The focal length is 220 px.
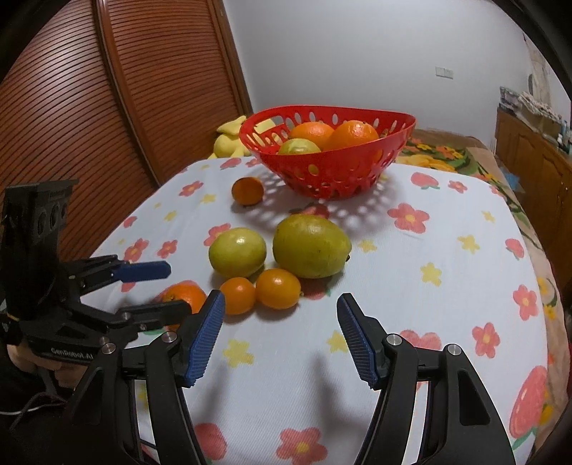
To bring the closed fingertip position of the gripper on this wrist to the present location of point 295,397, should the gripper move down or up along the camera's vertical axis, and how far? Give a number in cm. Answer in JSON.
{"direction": "down", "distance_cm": 7.8}

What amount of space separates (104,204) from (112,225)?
0.300 ft

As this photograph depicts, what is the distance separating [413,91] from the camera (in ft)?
4.389

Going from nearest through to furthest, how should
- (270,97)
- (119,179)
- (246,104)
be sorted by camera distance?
1. (119,179)
2. (246,104)
3. (270,97)

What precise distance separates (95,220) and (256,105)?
6.639ft

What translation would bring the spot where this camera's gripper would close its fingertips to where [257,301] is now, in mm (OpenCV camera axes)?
(-22, 22, 63)

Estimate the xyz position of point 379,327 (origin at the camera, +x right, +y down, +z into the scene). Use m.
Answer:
(0.044, 0.041, 0.085)

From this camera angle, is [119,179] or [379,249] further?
[119,179]

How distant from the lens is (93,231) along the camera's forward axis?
1.930 feet

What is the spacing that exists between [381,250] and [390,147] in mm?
104

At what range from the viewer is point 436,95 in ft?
4.113

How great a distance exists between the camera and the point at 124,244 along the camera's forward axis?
31.3cm

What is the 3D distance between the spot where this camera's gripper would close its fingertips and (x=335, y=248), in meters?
0.064

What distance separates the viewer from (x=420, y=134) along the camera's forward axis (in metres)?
1.018

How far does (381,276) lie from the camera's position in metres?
0.185

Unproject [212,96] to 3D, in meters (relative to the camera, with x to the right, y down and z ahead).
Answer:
(-0.358, -0.739, 0.951)

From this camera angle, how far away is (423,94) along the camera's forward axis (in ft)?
4.303

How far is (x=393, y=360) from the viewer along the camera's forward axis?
0.063 metres

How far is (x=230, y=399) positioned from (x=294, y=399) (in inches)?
1.92

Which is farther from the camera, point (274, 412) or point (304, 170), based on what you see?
point (304, 170)

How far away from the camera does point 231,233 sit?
20.1cm

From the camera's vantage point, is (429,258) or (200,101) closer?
(429,258)

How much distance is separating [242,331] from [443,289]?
18.4 centimetres

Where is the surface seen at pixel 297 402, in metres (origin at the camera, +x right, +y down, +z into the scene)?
(0.012, 0.117, 0.123)

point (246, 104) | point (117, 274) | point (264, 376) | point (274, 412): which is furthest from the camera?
point (246, 104)

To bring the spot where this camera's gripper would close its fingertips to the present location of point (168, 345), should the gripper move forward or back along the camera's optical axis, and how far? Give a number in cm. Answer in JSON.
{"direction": "back", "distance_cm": 6.4}

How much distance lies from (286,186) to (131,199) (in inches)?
28.89
